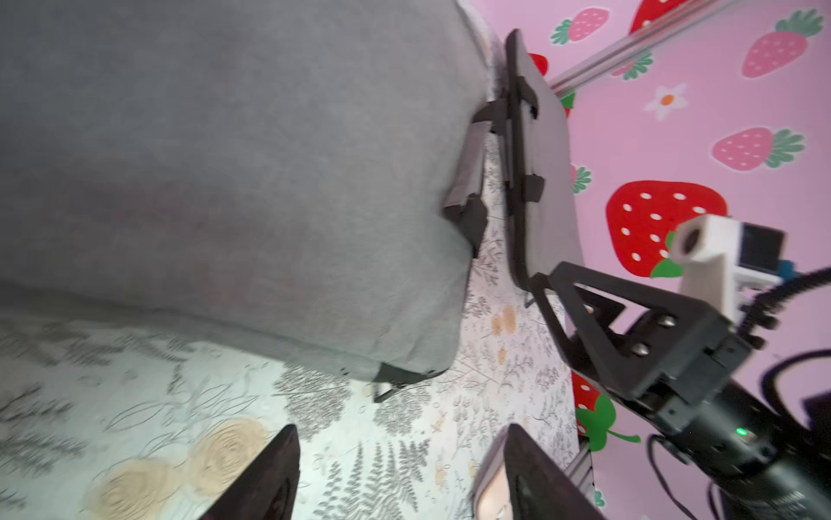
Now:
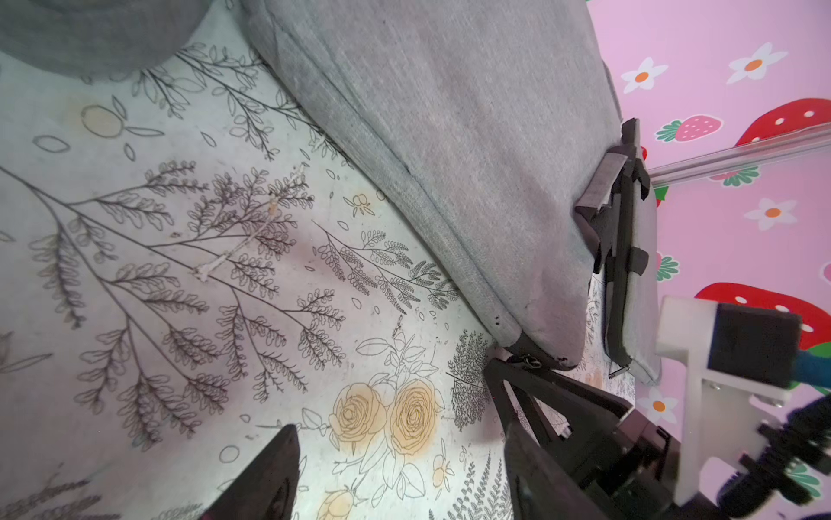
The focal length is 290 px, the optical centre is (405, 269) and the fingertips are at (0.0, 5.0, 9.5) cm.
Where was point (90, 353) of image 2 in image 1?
out of view
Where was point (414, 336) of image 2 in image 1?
[208, 377]
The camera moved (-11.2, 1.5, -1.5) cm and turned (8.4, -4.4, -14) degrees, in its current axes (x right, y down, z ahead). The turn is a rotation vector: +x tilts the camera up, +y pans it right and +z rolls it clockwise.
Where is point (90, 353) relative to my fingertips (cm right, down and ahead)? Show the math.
In image 1: out of view, so can't triangulate
Depth ≈ 8.4 cm
Right of the camera ≈ -9.2 cm
Down from the camera ≈ 2.3 cm
Offset = (right, down, depth) − fingertips = (-9.2, 2.3, 8.4) − (0.0, 5.0, 9.5) = (-9.2, -2.7, -1.1) cm
Is that point where the fingertips would close? no
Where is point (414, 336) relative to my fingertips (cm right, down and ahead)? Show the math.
In image 1: (208, 377)
Lens distortion: small
With the camera's turn undone = (208, 377) rotated by (-8.4, 4.4, 14) degrees = (205, 371)
Disparity in x = 205 − 414 = -209 px
Pixels from centre = 205 − 405 = -200 px
Depth = (focal length × move right − pixels from centre × move ahead) ÷ disparity = (290 × (-11.2) − (-200) × (-1.5)) ÷ (-209) = (-3248 − 300) ÷ (-209) = -3548 ÷ (-209) = 17.0 cm
Right of the camera ≈ 0.5 cm
Down from the camera ≈ 3.6 cm
Offset = (right, down, depth) − fingertips = (0.5, 3.6, 17.0) − (0.0, 5.0, 9.5) = (0.5, -1.4, 7.5) cm
Is that point where the fingertips would close? no
